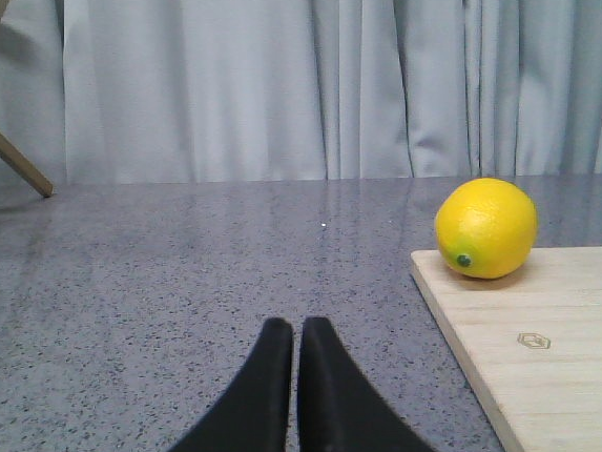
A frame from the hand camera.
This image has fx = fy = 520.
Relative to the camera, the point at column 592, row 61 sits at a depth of 28 in.
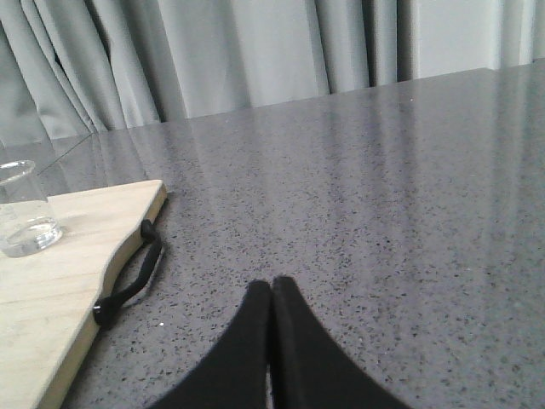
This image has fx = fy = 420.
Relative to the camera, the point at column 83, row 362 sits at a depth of 9 in.
